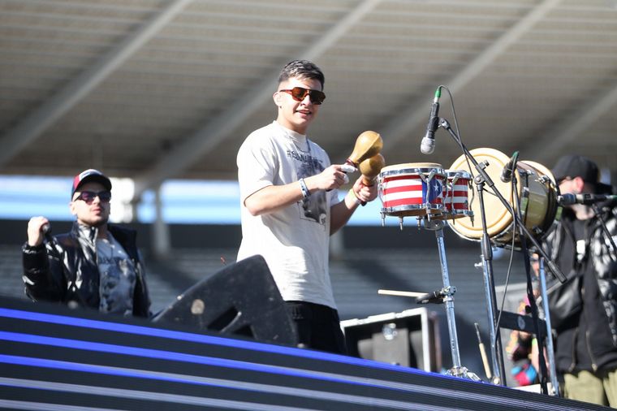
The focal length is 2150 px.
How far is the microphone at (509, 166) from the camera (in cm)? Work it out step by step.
Edges: (516, 151), (504, 182)
Physical span across the line of sight ≈ 15.8 cm
Span in pixels = √((516 − 504)² + (182 − 151)²) = 33 px
Distance from the camera = focal length × physical span ÷ span in pixels = 2150 × 15.8 ÷ 33 = 1029.4 cm
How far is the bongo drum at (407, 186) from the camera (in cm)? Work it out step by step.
Edges: (377, 188), (446, 188)
Physical span across the line of sight ≈ 29.4 cm
Span in pixels = 446 − 377 = 69 px
Distance from the camera = focal length × physical span ÷ span in pixels = 2150 × 29.4 ÷ 69 = 916.1 cm
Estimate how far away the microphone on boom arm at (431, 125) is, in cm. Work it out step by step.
Edges: (439, 85), (426, 154)
Physical span across the line of sight ≈ 31.8 cm
Span in pixels = √((439 − 426)² + (154 − 85)²) = 70 px
Distance from the camera = focal length × physical span ÷ span in pixels = 2150 × 31.8 ÷ 70 = 976.7 cm
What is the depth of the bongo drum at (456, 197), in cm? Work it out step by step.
Edges: (455, 170), (458, 218)
Physical span across the line of sight ≈ 21.1 cm
Span in pixels = √((458 − 455)² + (218 − 170)²) = 48 px
Distance from the camera = focal length × physical span ÷ span in pixels = 2150 × 21.1 ÷ 48 = 945.1 cm
